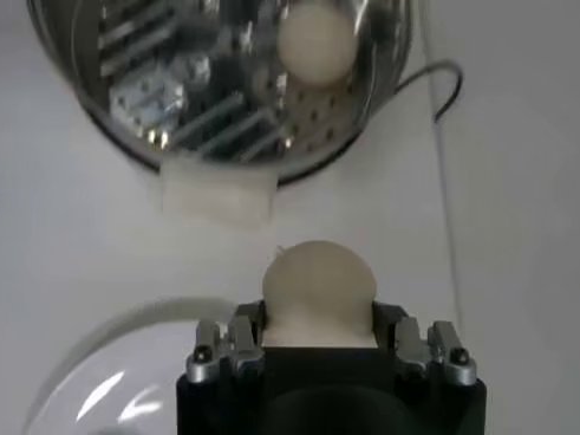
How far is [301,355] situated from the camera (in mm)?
160

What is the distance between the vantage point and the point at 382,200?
1.728 feet

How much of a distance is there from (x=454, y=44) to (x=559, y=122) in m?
0.212

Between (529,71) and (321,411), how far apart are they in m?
0.694

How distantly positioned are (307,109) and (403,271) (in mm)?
262

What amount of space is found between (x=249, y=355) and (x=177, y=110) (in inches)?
10.67

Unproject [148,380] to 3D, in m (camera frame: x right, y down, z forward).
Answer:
(-0.156, 0.179, 0.428)

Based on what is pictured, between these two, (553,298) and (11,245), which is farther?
(553,298)

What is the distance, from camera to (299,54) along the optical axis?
346 millimetres

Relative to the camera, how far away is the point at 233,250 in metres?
0.478

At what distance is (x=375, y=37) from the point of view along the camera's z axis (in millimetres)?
347

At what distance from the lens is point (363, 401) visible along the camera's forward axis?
0.129 metres

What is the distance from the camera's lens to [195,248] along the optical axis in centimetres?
47.1

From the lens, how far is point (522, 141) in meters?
0.588

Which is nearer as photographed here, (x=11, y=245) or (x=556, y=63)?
(x=11, y=245)

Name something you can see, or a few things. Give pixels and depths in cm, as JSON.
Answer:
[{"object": "steamer", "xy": [155, 88], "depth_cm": 36.0}, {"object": "baozi", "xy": [317, 292], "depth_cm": 22.2}]

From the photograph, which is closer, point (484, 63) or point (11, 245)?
point (11, 245)

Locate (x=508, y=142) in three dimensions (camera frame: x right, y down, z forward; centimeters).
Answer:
(33.6, -11.5, 58.3)
